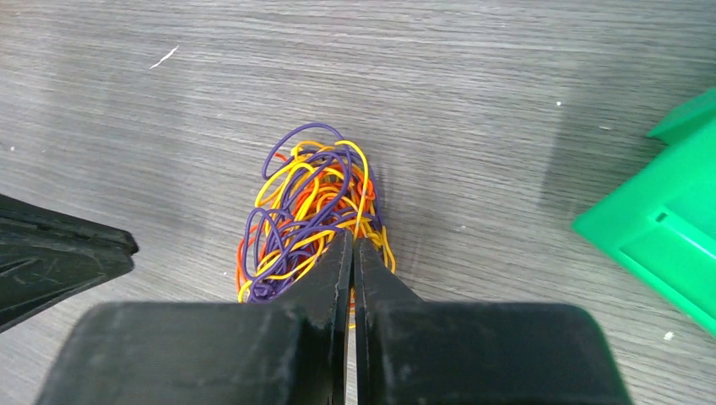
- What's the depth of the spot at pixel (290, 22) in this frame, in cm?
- 20.9 cm
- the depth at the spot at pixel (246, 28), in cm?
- 21.9 cm
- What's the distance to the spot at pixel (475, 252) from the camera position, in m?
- 0.175 m
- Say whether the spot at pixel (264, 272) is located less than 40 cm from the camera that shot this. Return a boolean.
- true
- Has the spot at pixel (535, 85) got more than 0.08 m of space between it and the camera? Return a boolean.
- true
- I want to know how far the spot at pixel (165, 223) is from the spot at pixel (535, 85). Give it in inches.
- 8.9 in
